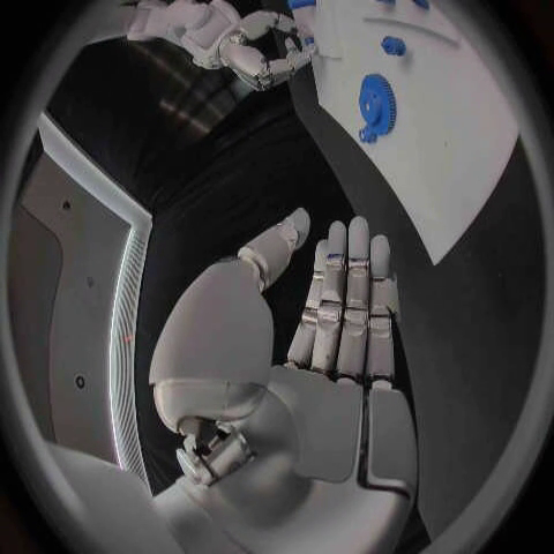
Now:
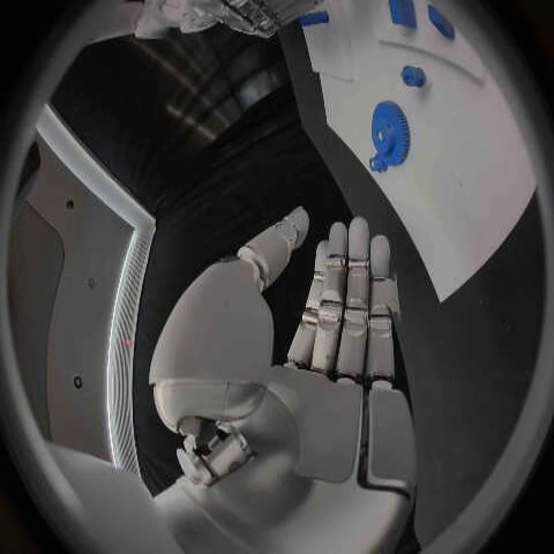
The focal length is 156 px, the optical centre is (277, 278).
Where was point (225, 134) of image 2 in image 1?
[219, 126]
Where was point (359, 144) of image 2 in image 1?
[349, 119]
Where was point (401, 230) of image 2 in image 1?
[393, 198]
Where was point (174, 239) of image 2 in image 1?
[172, 234]
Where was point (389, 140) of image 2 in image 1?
[376, 110]
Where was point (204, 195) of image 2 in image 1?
[200, 188]
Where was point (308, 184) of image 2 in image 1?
[304, 170]
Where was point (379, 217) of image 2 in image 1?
[372, 190]
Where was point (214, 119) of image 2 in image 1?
[207, 112]
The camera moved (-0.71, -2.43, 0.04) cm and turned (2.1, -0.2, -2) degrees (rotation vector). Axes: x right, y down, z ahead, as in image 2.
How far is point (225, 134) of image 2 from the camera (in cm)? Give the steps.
Same point in image 1: (219, 126)
Lens distortion: too large to triangulate
Depth ≈ 96.8 cm
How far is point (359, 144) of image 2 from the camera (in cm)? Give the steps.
Same point in image 1: (349, 119)
Lens distortion: too large to triangulate
Depth ≈ 20.6 cm
